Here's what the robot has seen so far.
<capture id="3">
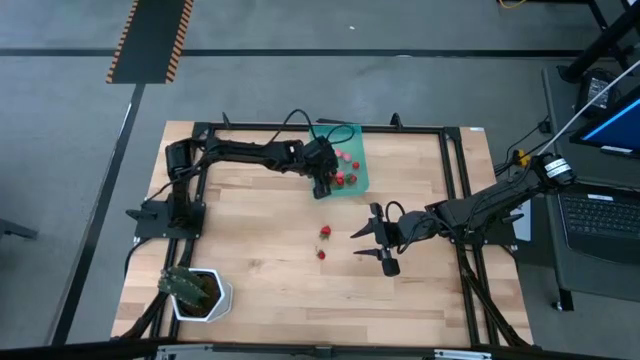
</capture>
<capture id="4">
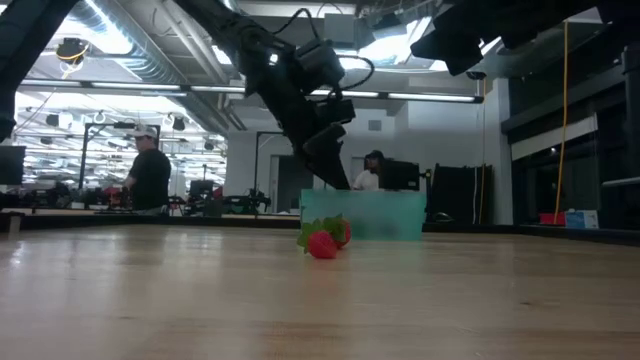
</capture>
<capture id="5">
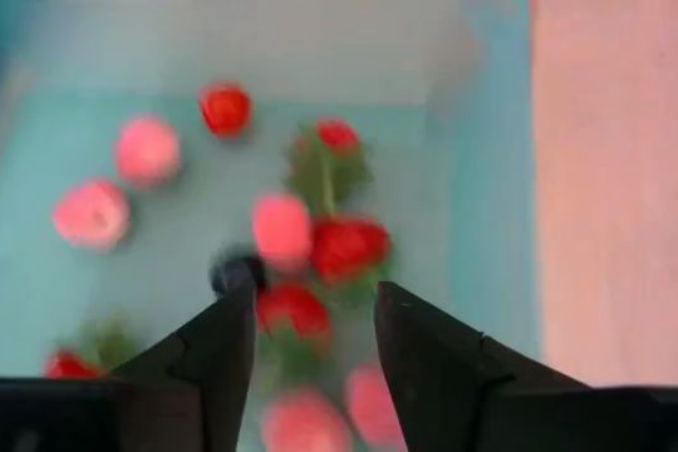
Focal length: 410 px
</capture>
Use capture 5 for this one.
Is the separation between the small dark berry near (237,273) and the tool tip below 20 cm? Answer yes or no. Yes.
